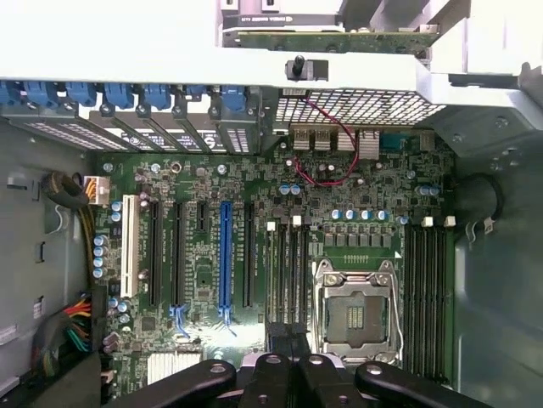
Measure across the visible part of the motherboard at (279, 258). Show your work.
Actual size ≈ 31.7 cm
Endpoints: (94, 269), (450, 249)
Size in pixels = √((450 - 94)² + (269 - 249)²) = 357 px
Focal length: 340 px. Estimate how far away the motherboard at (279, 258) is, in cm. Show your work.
Depth = focal length · actual size / size in pixels = 340 · 31.7 / 357 = 30.2 cm
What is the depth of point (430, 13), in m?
0.325
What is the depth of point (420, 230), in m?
0.301
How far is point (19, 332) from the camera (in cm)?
21.5
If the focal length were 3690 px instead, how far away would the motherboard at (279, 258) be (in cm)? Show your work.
Depth = focal length · actual size / size in pixels = 3690 · 31.7 / 357 = 327.7 cm
